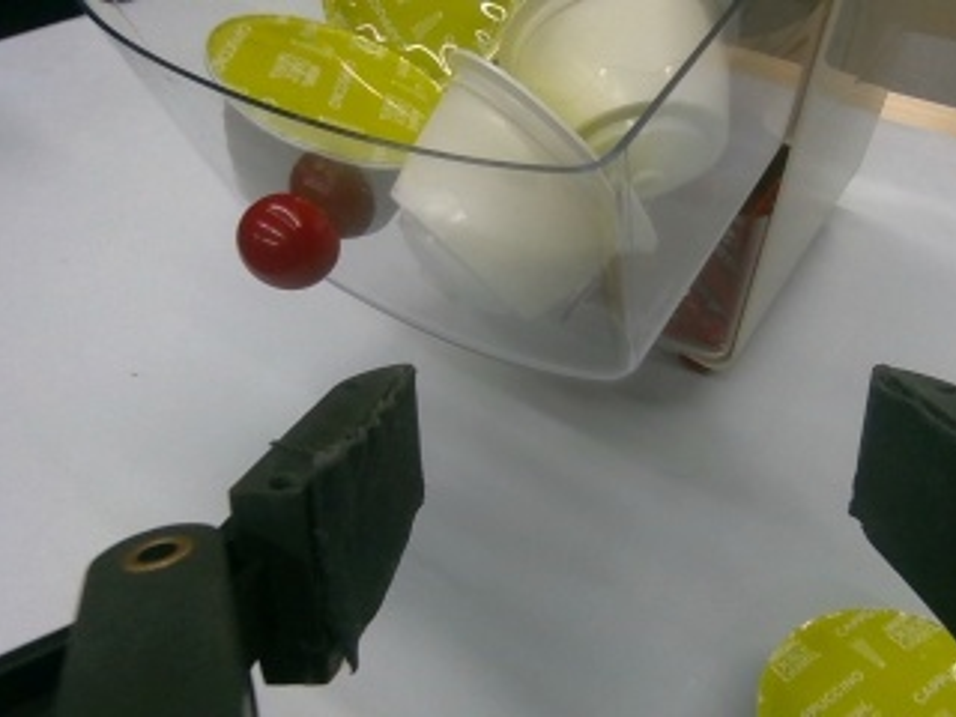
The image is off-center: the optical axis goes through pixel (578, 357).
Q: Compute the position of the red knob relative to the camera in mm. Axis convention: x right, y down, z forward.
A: (-50, -21, 111)
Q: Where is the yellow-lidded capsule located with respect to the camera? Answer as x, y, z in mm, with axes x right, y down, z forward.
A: (68, 69, 143)
